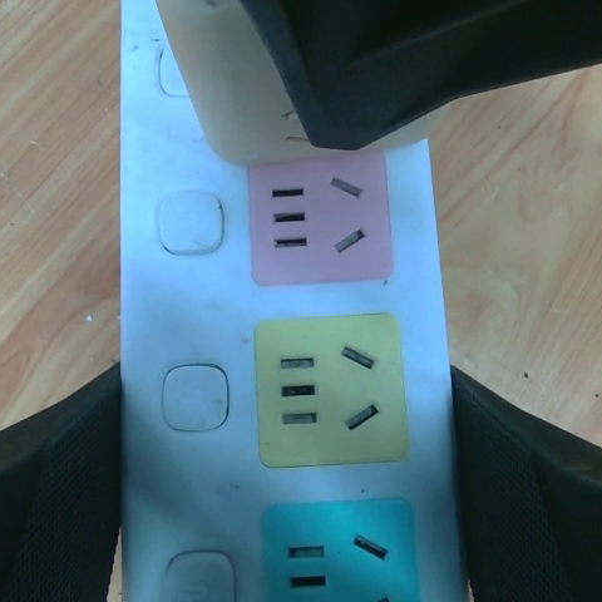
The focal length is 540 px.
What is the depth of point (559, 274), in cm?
15.9
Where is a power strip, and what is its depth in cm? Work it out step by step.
Pixel: (291, 498)
Edges: (122, 301), (442, 300)
Size in pixels = sqrt((442 - 122)^2 + (301 - 300)^2) = 320 px
Actual size ≈ 7.6 cm
Distance from the camera = focal length * actual size / size in pixels = 540 * 7.6 / 320 = 12.8 cm
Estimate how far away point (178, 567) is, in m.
0.117
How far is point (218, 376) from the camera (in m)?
0.125
